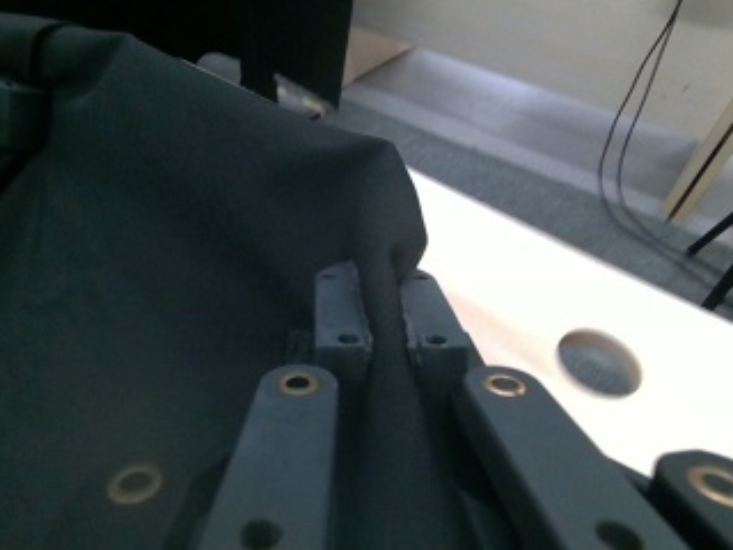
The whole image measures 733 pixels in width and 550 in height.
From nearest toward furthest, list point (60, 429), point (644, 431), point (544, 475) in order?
point (544, 475) < point (60, 429) < point (644, 431)

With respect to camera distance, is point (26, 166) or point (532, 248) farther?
point (532, 248)

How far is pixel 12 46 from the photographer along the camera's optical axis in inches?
6.26

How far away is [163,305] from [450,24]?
153.4 centimetres

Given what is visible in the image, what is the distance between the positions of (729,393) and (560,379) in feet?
0.32

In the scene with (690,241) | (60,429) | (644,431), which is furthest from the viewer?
(690,241)

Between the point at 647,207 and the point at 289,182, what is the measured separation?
1573mm

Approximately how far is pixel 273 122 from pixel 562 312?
0.26 m

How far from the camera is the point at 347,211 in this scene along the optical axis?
5.68 inches

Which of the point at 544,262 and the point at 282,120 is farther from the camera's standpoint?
the point at 544,262

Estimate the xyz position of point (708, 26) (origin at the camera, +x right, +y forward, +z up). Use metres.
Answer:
(0.748, 1.150, 0.547)

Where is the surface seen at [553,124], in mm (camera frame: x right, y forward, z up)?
(631, 1748, 512)

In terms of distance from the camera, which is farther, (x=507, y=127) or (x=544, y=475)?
(x=507, y=127)

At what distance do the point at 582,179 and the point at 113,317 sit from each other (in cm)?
161.0

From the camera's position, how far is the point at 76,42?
0.16 m

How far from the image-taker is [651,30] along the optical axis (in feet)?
3.96

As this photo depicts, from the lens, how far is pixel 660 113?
1.31m

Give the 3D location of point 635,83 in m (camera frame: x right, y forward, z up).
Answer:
(0.671, 1.297, 0.480)

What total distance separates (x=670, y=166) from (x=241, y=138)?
59.93 inches

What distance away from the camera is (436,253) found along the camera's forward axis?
37.5 centimetres

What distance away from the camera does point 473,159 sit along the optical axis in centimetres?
162.1

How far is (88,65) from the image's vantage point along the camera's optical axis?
0.17m

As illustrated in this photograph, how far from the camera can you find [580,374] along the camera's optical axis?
0.31 m
